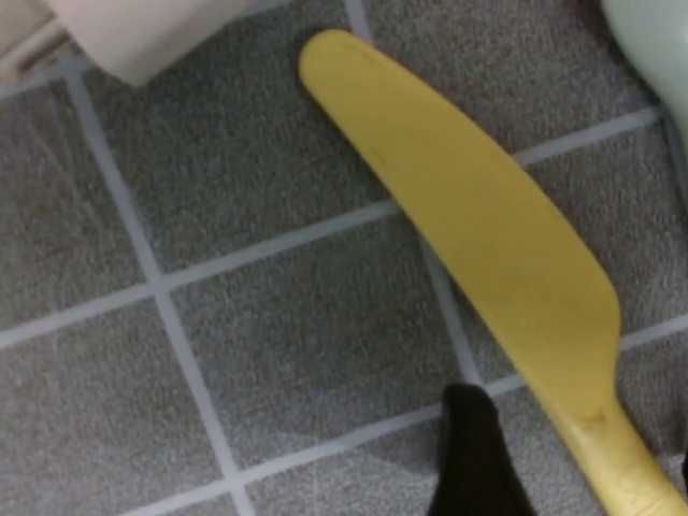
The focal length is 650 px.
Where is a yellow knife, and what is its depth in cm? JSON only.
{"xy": [473, 231], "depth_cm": 11.7}
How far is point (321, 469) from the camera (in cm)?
12.9
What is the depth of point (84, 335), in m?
0.12
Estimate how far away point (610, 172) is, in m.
0.13
